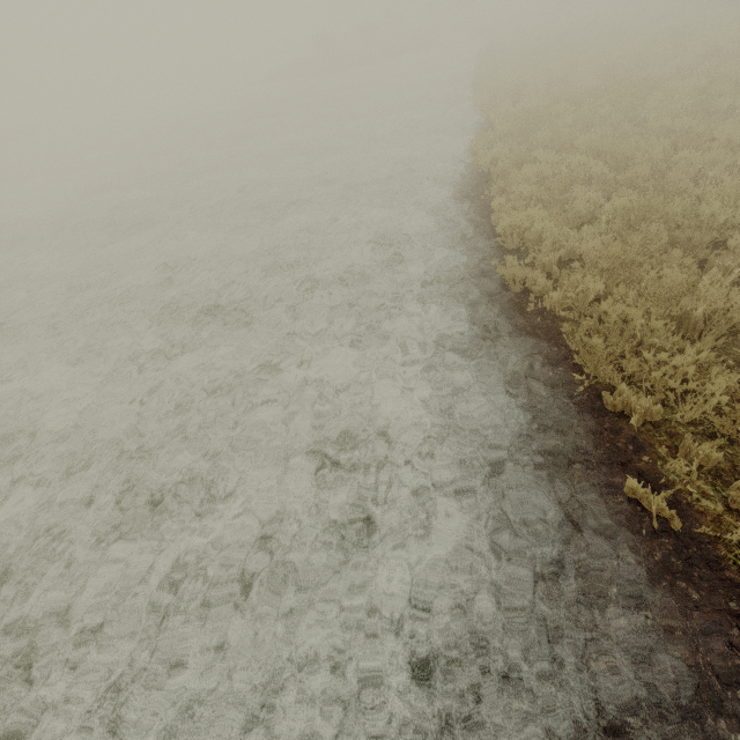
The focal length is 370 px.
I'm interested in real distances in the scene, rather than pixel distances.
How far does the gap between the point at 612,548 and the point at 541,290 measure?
3.52 m

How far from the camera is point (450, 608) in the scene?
9.93ft

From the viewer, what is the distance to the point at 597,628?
270 centimetres

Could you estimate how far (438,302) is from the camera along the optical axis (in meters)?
5.94

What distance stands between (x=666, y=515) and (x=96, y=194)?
20.6m

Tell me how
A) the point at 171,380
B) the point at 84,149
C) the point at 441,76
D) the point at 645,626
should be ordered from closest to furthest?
the point at 645,626 → the point at 171,380 → the point at 441,76 → the point at 84,149

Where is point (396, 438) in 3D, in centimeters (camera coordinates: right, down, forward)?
(30, 80, 430)

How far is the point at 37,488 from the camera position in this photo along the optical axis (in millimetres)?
4773

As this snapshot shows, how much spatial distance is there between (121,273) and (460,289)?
8.21 metres

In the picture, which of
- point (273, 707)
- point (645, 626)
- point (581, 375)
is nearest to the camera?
point (645, 626)

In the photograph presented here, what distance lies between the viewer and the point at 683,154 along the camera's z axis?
6988mm

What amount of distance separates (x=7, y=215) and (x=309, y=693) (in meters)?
22.0

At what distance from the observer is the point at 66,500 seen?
4562 millimetres

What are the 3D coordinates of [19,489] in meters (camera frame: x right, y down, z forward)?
(-4.57, 1.56, 4.82)

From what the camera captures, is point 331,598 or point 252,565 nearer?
point 331,598

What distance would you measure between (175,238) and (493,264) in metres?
8.50

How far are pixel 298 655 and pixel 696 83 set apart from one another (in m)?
15.1

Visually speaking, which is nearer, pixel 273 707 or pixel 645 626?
pixel 645 626

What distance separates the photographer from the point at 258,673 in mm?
2986

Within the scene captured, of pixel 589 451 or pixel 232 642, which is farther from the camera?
pixel 589 451

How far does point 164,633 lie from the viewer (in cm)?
332

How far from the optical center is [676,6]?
65.4ft

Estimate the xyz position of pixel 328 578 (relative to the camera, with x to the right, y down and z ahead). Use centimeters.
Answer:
(-38, 191, 338)
